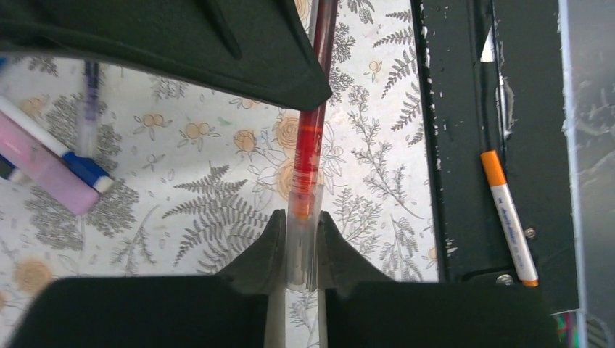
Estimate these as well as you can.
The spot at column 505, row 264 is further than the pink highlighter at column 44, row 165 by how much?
Approximately 4.6 centimetres.

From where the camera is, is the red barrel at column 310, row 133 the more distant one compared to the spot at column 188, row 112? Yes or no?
No.

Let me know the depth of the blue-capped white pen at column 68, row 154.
Approximately 24.6 centimetres.

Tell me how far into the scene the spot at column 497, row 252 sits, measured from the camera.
Approximately 28.3 centimetres.

